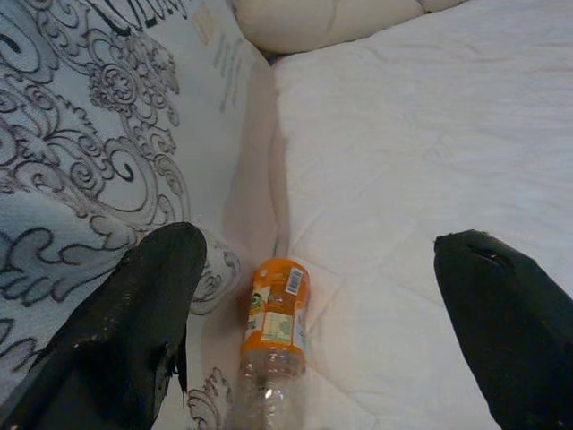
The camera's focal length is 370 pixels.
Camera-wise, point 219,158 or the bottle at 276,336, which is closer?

The bottle at 276,336

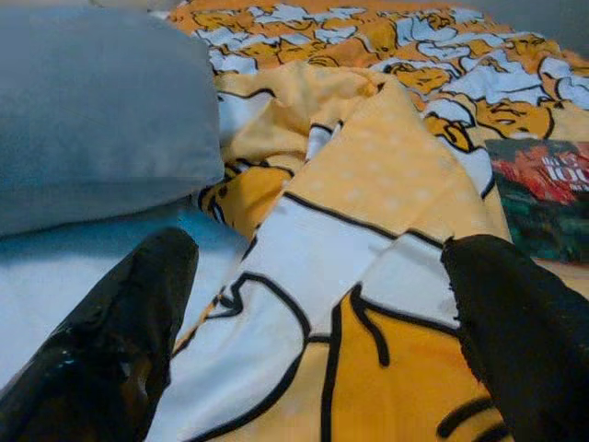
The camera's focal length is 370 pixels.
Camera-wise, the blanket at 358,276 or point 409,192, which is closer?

The blanket at 358,276

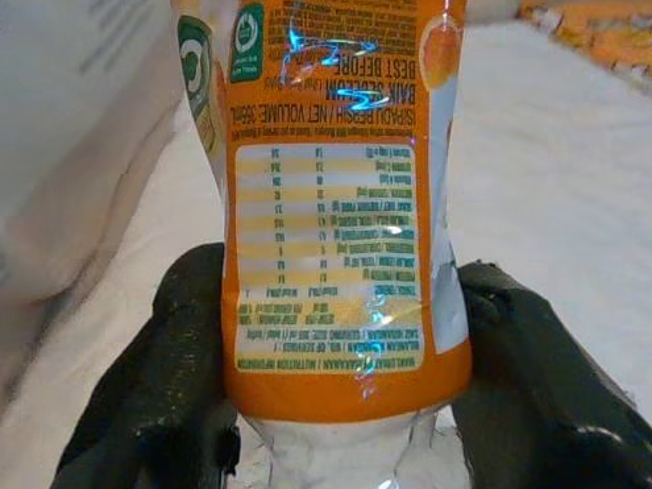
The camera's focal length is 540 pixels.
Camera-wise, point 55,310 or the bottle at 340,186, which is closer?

The bottle at 340,186

